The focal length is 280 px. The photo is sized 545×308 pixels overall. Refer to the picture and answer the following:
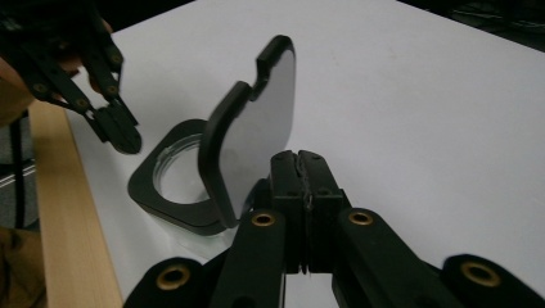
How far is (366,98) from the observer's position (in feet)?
1.029

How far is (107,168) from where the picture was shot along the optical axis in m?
0.289

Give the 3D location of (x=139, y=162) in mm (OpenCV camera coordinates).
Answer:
(-139, 9, 292)

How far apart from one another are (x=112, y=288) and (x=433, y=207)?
0.272 meters

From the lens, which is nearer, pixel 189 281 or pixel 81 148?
pixel 189 281

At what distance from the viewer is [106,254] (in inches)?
9.74

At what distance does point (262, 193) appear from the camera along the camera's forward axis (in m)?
0.089

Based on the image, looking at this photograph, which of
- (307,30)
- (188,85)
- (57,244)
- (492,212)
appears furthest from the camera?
(307,30)

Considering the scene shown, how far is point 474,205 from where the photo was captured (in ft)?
0.741

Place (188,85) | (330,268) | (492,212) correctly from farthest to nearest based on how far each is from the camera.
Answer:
(188,85)
(492,212)
(330,268)

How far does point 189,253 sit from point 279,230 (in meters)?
0.183

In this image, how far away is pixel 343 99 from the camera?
31.6 cm

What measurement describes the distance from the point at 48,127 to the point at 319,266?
1.354ft

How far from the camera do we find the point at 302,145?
0.282 metres

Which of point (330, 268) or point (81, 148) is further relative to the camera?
point (81, 148)

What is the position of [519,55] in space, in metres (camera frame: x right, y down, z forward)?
(0.297, -0.117, 0.333)

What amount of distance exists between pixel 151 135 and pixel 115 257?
135 mm

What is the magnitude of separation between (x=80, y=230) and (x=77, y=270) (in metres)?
0.039

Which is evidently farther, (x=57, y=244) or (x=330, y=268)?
(x=57, y=244)

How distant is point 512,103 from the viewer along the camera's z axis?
0.949ft

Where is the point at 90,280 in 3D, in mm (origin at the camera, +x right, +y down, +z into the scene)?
(-154, 108, 235)

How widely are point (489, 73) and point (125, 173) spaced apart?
0.416 metres

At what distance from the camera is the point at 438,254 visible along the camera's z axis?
0.676 ft
